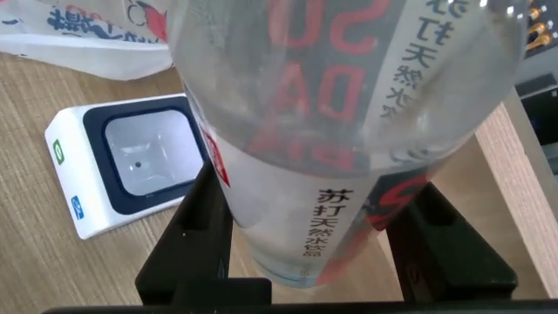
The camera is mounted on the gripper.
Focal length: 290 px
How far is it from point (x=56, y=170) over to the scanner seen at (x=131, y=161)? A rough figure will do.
0.07 m
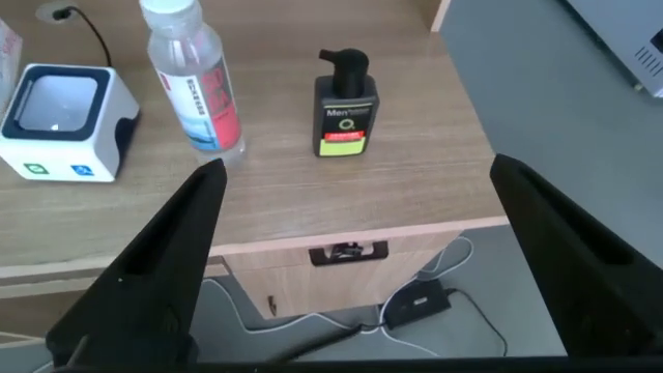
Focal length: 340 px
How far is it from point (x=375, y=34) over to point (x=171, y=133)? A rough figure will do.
0.34 m
